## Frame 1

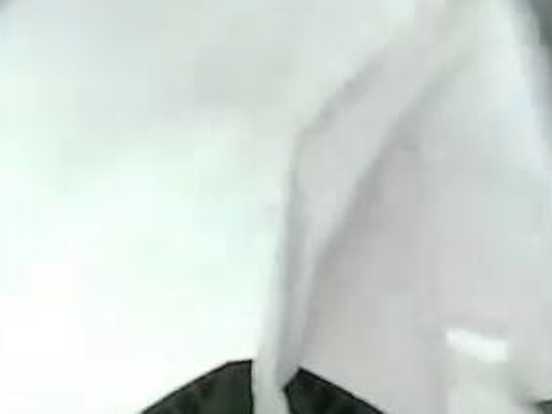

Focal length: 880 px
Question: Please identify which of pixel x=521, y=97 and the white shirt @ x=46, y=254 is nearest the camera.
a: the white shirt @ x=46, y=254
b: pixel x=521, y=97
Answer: b

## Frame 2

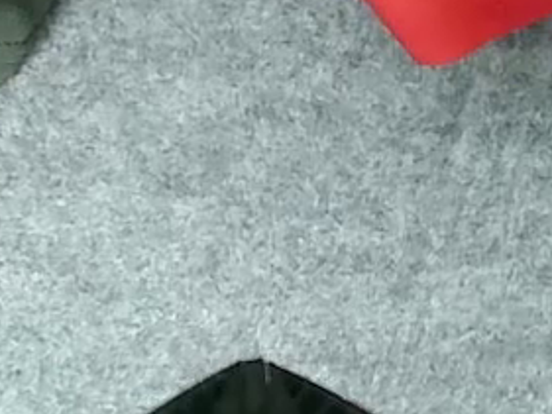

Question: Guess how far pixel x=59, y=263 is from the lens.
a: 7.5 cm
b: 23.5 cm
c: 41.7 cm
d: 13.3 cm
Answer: b

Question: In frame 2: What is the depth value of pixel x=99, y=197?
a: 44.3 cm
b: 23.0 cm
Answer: b

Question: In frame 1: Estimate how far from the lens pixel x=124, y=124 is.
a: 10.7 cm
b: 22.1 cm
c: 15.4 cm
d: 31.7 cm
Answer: b

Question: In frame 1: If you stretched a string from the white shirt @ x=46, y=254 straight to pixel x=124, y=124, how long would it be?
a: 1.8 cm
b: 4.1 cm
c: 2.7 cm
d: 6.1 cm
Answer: b

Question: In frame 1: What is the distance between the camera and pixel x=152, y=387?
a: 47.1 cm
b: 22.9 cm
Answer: b

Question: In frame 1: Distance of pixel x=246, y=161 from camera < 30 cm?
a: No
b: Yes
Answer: b

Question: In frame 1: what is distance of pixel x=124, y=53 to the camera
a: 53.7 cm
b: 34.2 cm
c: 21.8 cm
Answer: c

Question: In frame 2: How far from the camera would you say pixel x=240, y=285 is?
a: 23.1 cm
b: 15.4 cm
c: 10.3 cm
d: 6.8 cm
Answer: a

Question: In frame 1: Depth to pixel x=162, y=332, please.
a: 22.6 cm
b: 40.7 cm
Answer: a

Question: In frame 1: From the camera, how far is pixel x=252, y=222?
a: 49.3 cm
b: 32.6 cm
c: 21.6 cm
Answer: c

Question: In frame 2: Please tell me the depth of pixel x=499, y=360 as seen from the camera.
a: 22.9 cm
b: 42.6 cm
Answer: a

